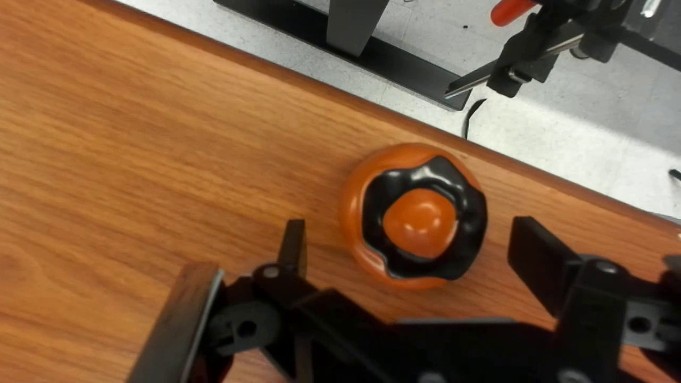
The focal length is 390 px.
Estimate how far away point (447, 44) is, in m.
1.001
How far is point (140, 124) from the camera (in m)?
0.183
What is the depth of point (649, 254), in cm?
19.9
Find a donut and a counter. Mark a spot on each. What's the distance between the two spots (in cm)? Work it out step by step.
Donut: at (414, 217), depth ≈ 17.0 cm
Counter: at (160, 132), depth ≈ 18.4 cm
Difference in the image plane ≈ 12.4 cm
Depth difference = 18.4 - 17.0 = 1.4 cm
Distance = √(difference in the image plane² + depth difference²) = √(12.4² + 1.4²) = 12.5 cm
